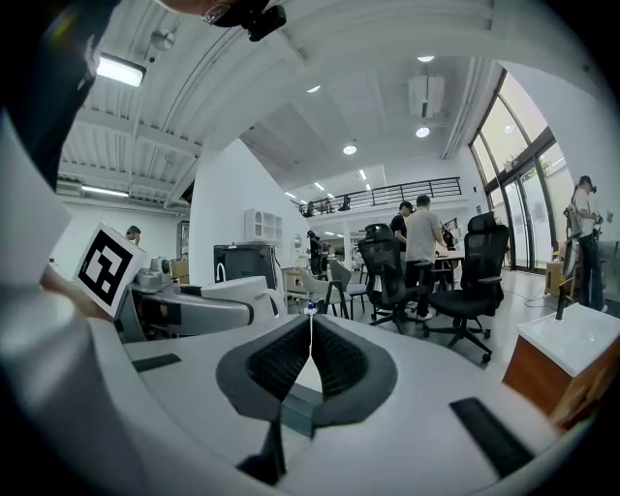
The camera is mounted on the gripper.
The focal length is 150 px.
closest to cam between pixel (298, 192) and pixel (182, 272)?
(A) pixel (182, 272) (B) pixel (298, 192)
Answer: (A)
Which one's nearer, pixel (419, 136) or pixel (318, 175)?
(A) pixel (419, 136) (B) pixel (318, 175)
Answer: (A)
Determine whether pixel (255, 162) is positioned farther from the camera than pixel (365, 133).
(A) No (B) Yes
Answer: (A)
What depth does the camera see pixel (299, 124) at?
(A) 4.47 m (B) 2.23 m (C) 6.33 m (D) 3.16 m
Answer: (A)
